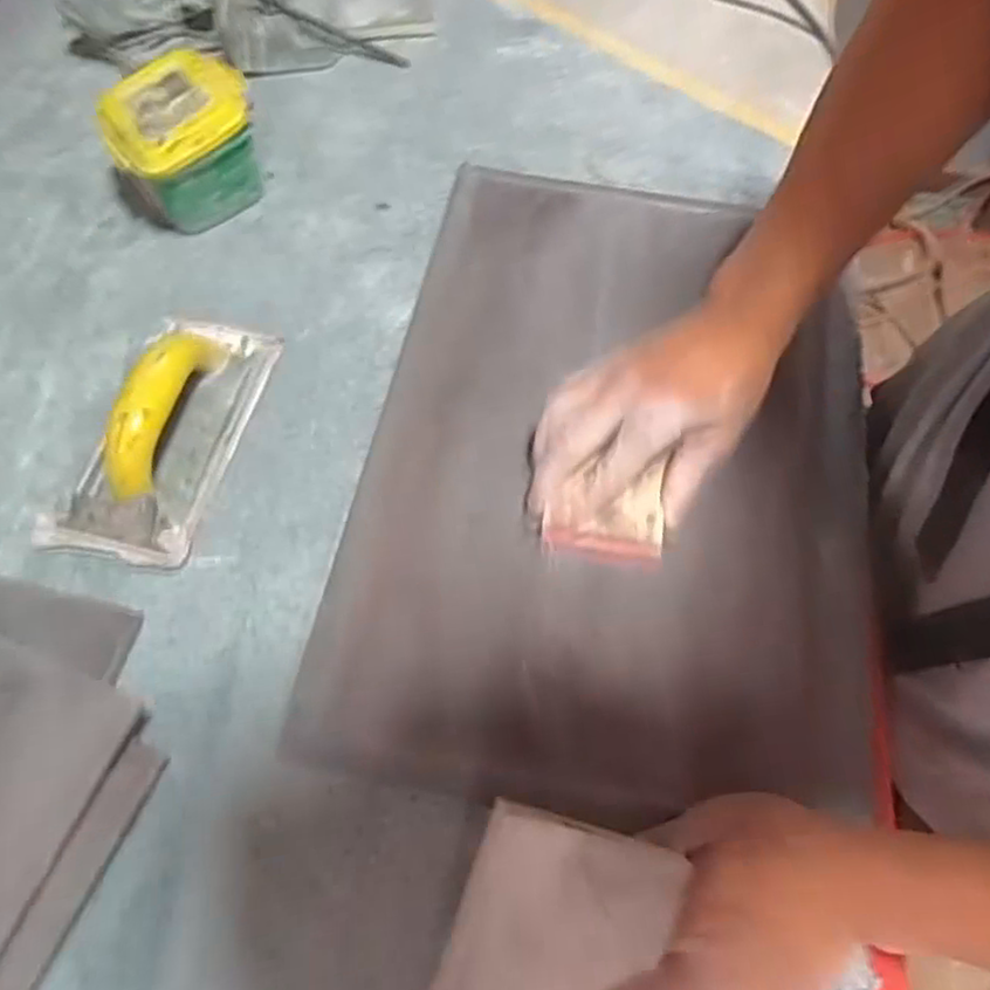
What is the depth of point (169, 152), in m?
0.576
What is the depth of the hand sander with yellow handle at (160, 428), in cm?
53.4
